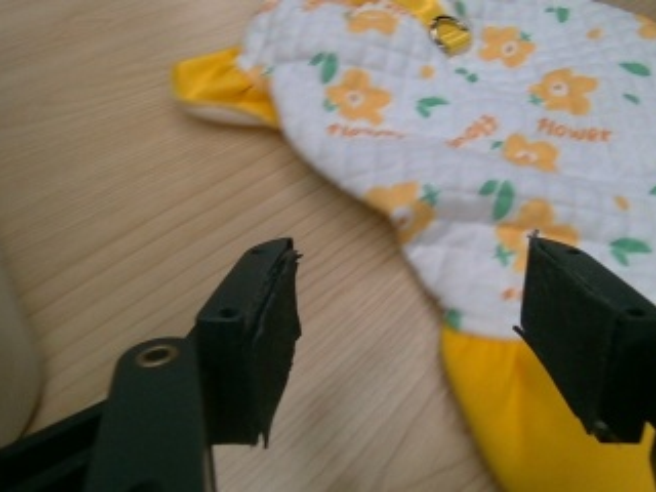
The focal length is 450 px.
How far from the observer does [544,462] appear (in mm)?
116

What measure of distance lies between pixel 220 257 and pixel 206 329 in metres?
0.11

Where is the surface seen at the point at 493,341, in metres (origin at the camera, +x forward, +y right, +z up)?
(0.138, 0.053, -0.030)

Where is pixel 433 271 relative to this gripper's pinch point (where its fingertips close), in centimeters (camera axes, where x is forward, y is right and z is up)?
(4.5, 1.9, -0.2)

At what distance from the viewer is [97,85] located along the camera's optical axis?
23.7 cm

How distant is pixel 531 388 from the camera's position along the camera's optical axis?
123mm

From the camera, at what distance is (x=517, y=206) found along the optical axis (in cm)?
15.5

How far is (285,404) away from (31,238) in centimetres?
12.5

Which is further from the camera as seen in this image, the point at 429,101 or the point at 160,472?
the point at 429,101

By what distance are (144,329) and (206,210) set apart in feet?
0.17

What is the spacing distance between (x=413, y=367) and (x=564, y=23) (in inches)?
7.65

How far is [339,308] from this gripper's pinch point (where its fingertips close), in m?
0.05

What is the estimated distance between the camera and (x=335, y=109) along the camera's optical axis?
0.19 metres

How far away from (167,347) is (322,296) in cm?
9.5

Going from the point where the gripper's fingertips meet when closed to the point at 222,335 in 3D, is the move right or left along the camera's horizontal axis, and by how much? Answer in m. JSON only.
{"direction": "left", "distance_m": 0.035}

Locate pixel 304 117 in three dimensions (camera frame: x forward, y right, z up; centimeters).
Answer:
(18.7, -0.9, 5.3)

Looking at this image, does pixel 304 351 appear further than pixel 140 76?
No

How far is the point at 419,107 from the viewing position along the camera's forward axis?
0.623 ft

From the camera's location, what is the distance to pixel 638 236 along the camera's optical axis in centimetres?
15.2

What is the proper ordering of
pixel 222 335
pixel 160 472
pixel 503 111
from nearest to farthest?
pixel 160 472 → pixel 222 335 → pixel 503 111

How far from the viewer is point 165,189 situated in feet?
0.64

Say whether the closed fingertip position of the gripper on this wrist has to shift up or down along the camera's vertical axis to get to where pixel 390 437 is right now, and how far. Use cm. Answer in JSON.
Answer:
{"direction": "down", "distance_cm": 5.1}

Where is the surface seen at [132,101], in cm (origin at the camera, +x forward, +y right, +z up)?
(22.8, -9.6, 7.2)

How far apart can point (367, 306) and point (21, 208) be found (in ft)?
0.49

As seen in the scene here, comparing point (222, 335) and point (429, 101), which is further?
point (429, 101)

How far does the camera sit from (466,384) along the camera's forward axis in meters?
0.13

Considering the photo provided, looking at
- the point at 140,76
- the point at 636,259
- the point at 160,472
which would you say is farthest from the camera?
the point at 140,76
